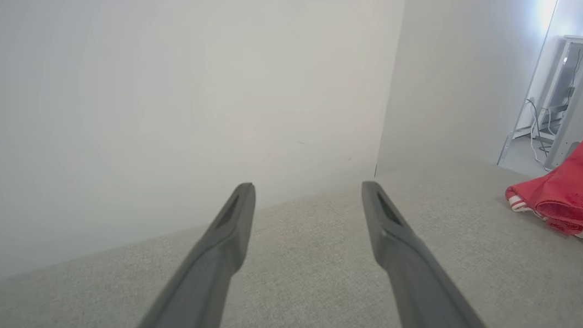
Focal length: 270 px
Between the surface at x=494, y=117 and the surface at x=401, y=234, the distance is 121.6 centimeters.
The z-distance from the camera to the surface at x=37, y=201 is 40.9 centimeters.
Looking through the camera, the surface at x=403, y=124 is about 73.4 centimeters away.
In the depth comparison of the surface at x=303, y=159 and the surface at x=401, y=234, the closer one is the surface at x=401, y=234.
